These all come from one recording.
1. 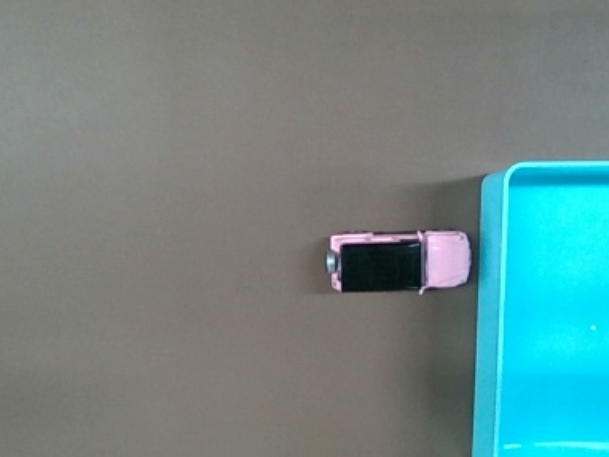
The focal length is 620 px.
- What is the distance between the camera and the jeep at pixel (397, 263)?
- 53.4 cm.
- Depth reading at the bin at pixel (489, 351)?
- 51.5 cm.
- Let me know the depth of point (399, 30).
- 56.4 cm.
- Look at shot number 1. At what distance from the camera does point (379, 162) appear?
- 57.6 cm.
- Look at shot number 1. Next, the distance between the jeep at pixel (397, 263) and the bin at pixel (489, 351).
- 10.7 cm.
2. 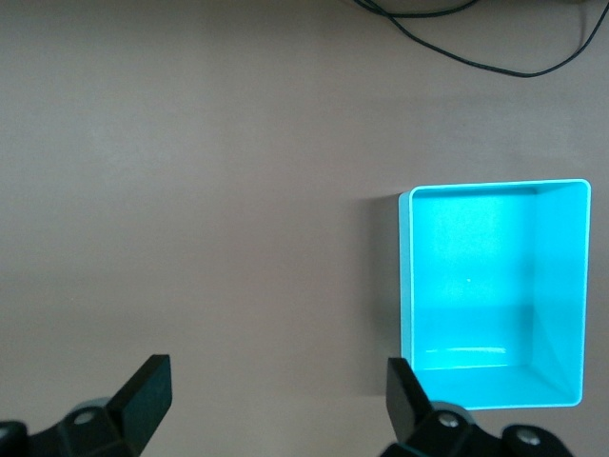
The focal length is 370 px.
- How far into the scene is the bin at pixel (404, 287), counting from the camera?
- 57.2 cm.
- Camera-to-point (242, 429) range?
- 63.7 cm.
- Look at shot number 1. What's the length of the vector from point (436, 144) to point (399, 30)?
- 10.7 cm.
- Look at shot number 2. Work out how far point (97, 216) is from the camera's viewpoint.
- 59.5 cm.
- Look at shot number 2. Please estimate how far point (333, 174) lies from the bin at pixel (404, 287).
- 20.8 cm.
